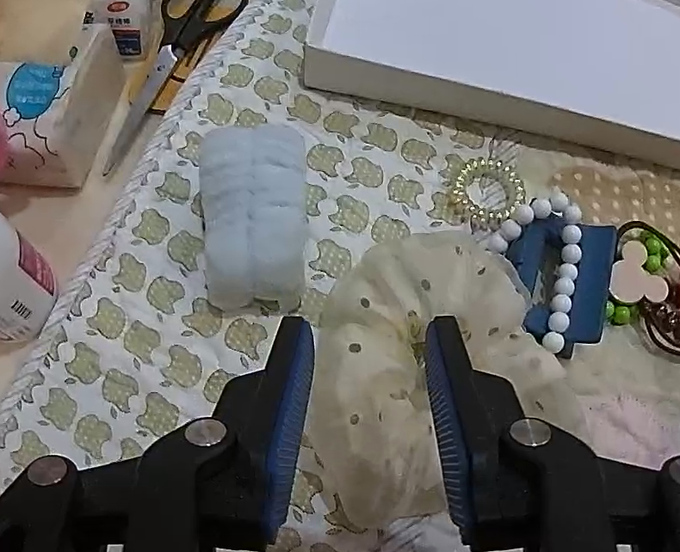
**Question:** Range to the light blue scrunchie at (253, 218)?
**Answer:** It's 21.5 cm away.

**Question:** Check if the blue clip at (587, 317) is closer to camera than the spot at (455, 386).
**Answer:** nope

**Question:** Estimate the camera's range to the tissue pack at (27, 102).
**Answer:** It's roughly 22.7 cm from the lens.

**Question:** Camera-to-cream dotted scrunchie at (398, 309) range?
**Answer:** About 21.1 cm.

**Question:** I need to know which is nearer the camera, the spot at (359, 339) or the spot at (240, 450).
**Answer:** The spot at (240, 450), I think.

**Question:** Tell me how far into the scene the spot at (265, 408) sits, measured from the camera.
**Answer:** It's 9.2 cm away.

